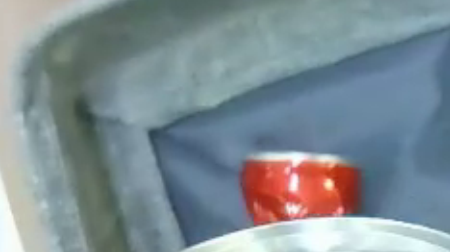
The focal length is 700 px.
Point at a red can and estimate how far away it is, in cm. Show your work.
Pixel: (287, 187)
Edges: (243, 188), (358, 188)
Size in the image = 358 - 243 = 115 px
True size ≈ 4.7 cm
Distance = focal length * true size / size in the image = 700 * 4.7 / 115 = 28.6 cm
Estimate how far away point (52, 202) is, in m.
0.254
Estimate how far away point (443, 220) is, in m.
0.320
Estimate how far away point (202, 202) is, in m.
0.326
